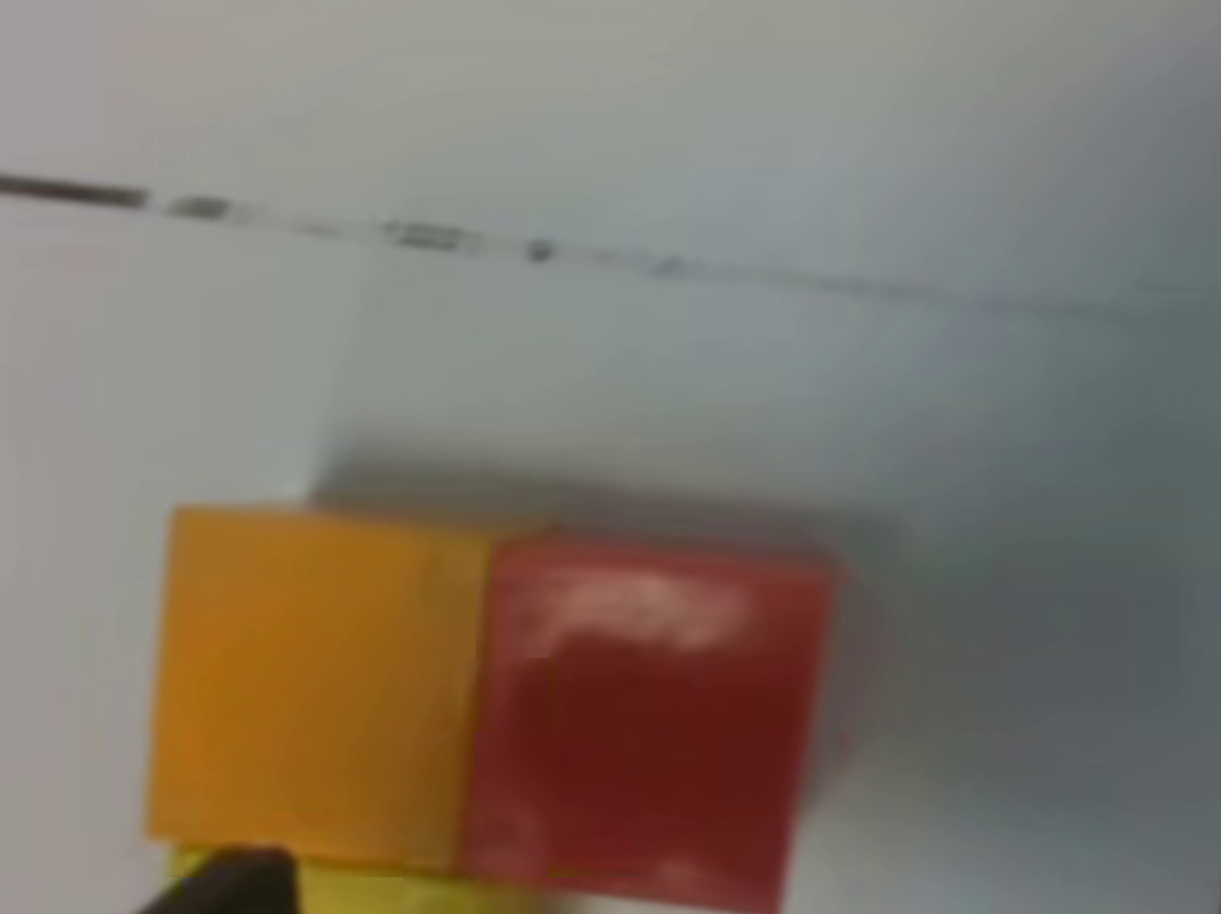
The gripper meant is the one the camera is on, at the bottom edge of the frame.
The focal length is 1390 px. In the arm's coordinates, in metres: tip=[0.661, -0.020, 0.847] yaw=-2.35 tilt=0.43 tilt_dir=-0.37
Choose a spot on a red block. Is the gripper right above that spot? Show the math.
Red block: at (652, 672)
Going straight down, the gripper lands at: (769, 813)
Error right in the picture: about -0.013 m
Error up in the picture: about 0.016 m
Picture right, in the arm's axes = (cos(yaw), sin(yaw)) = (cos(-2.35), sin(-2.35)) = (-0.703, -0.711)
Picture up, in the arm's axes = (-sin(yaw), cos(yaw)) = (0.711, -0.703)
Move = error right * picture right + error up * picture up = -0.013 * (-0.703, -0.711) + 0.016 * (0.711, -0.703) = (0.021, -0.002) m
New position = tip + move = (0.661, -0.020) + (0.021, -0.002) = (0.682, -0.022) m
Length of the move = sqrt(0.021^2 + (-0.002)^2) = 0.021 m
Lined up (within 0.02 m)? 0.021 >= 0.02, so no
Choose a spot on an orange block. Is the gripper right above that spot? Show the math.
Orange block: at (321, 634)
Going straight down, the gripper lands at: (769, 813)
Error right in the picture: about -0.051 m
Error up in the picture: about 0.020 m
Picture right, in the arm's axes = (cos(yaw), sin(yaw)) = (cos(-2.35), sin(-2.35)) = (-0.703, -0.711)
Picture up, in the arm's axes = (-sin(yaw), cos(yaw)) = (0.711, -0.703)
Move = error right * picture right + error up * picture up = -0.051 * (-0.703, -0.711) + 0.020 * (0.711, -0.703) = (0.050, 0.022) m
New position = tip + move = (0.661, -0.020) + (0.050, 0.022) = (0.711, 0.002) m
Length of the move = sqrt(0.050^2 + 0.022^2) = 0.055 m
Lined up (within 0.02 m)? 0.055 >= 0.02, so no
